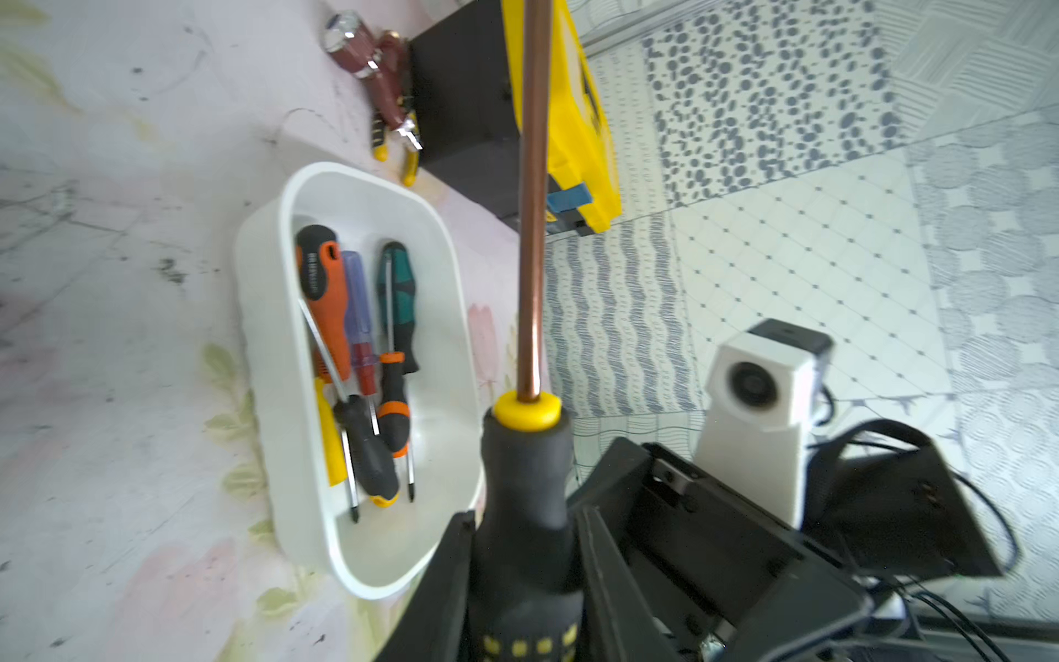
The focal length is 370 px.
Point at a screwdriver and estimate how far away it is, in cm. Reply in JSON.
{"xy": [395, 415], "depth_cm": 29.7}
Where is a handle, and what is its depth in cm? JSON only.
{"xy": [373, 463], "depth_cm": 26.6}
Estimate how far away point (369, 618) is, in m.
0.28
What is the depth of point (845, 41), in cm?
60.2
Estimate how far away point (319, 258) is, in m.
0.25
